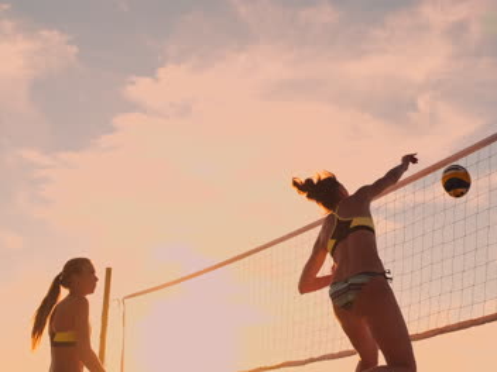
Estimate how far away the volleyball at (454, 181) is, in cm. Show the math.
Edge pixels: (456, 164), (456, 198)
Real size: about 31.6 cm
Size in pixels = 198 - 164 = 34 px
Focal length: about 880 px
Depth = focal length * real size / size in pixels = 880 * 31.6 / 34 = 817.9 cm
